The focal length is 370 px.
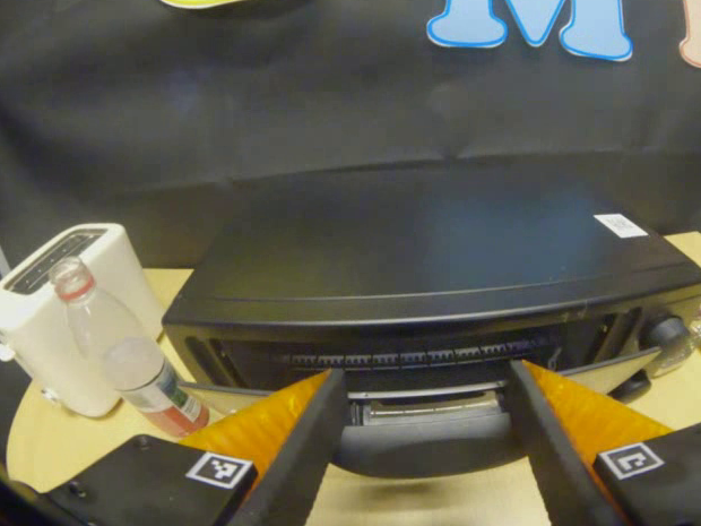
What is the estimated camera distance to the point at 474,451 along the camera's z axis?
0.14 metres

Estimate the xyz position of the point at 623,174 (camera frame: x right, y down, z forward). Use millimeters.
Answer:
(458, -159, 467)

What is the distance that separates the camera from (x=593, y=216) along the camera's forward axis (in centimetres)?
23.9

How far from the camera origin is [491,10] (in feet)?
1.13

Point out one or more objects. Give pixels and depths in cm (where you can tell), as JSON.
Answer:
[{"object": "white toaster", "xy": [58, 317]}, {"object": "dark door handle", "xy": [425, 441], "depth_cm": 13.4}, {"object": "clear plastic bottle", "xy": [126, 362]}, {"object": "black electric oven", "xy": [425, 277], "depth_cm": 19.9}]

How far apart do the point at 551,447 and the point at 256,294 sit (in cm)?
16.8

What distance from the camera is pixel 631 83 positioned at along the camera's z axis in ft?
1.23

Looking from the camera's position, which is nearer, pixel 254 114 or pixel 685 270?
pixel 685 270

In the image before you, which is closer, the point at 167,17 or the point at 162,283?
the point at 167,17

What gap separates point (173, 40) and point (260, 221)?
14.05 inches

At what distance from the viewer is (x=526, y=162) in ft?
1.53

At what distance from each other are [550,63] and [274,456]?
1.848 feet

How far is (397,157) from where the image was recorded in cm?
47.4

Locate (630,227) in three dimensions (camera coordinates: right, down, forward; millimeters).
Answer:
(209, -24, 213)

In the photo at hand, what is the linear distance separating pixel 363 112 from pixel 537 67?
26.2cm

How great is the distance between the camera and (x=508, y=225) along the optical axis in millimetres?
244

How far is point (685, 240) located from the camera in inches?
19.39

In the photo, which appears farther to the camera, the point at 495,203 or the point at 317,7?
the point at 317,7
